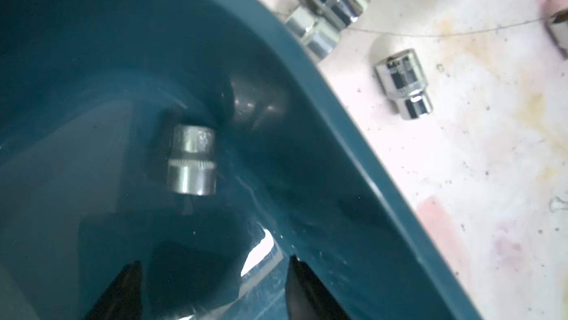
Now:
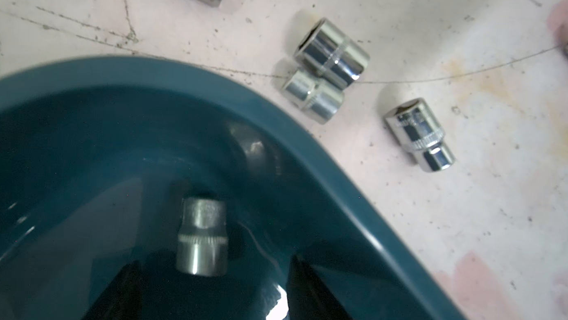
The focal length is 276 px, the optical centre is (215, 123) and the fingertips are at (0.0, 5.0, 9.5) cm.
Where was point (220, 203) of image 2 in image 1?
[211, 131]
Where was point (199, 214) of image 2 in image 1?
[189, 139]
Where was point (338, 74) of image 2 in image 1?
[338, 14]
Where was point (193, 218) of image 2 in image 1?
[184, 144]
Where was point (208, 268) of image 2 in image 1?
[197, 188]
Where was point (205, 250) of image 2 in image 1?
[194, 172]
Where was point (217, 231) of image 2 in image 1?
[207, 156]
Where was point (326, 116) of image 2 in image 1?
[321, 55]
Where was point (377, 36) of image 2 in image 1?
out of view
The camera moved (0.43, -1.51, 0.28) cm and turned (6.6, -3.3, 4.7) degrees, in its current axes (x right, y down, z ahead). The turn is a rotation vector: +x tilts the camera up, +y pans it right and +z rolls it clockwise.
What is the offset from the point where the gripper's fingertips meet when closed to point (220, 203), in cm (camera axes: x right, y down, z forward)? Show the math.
Match in image 1: (211, 131)
Lens distortion: small, but non-square pixels can throw off triangulation
Estimated depth ≈ 10.1 cm
Right of the camera ≈ 0.2 cm
Down from the camera ≈ 2.7 cm
From the fingertips = (right, down, depth) - fingertips = (0.2, 2.7, 10.1) - (0.0, 5.0, 9.5) = (0.2, -2.3, 0.6) cm
Would closing now pinch that exact spot? no
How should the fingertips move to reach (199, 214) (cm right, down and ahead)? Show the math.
Match in image 1: (189, 139)
Lens distortion: small, but non-square pixels can throw off triangulation
Estimated depth ≈ 9.9 cm
Right of the camera ≈ -0.6 cm
Down from the camera ≈ 3.0 cm
From the fingertips = (right, down, depth) - fingertips = (-0.6, 3.0, 9.9) - (0.0, 5.0, 9.5) = (-0.6, -2.0, 0.4) cm
Would closing now pinch that exact spot? maybe
